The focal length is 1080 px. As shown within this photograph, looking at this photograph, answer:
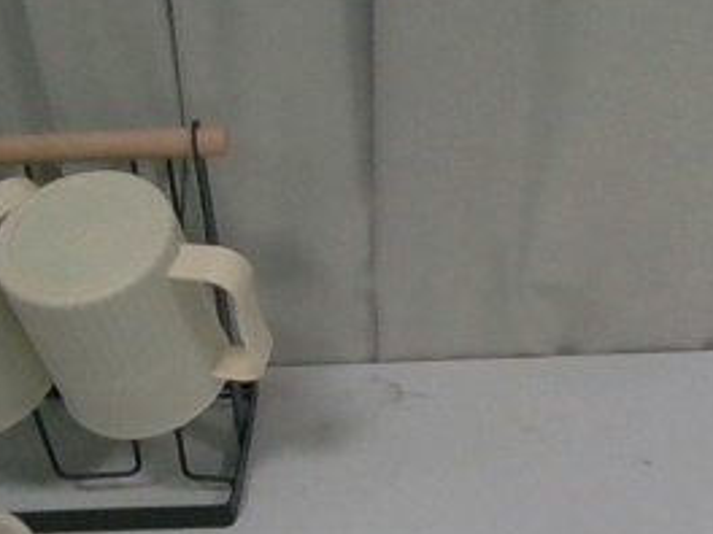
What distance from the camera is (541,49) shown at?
529mm

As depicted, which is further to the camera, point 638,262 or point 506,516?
point 638,262

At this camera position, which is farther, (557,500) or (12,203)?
(557,500)

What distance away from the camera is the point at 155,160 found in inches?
19.93

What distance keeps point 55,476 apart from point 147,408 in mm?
102

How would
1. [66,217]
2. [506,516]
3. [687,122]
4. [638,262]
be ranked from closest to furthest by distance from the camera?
[66,217], [506,516], [687,122], [638,262]

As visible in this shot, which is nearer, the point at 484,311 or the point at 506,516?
the point at 506,516

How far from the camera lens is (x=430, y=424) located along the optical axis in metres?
0.584

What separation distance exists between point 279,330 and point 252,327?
16.8 cm

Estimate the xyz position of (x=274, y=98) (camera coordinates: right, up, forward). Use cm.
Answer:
(-4.0, 8.3, 54.8)

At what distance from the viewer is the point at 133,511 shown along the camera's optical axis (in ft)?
1.689

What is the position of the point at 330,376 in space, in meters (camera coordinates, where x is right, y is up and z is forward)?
(-0.015, -0.065, 0.635)

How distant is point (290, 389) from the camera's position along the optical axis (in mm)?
625

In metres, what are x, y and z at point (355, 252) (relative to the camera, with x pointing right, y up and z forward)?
(0.000, 0.007, 0.600)

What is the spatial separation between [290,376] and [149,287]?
0.712 ft

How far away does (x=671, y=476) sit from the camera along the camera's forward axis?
0.528 metres

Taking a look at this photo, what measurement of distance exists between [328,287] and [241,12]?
0.164 m

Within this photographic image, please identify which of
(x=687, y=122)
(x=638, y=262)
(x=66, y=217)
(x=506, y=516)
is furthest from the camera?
(x=638, y=262)

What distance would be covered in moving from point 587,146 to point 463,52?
0.084 meters

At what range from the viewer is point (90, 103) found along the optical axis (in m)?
0.549

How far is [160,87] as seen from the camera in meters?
0.544

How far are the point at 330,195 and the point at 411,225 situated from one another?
0.046 meters

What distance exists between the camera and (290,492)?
0.536m
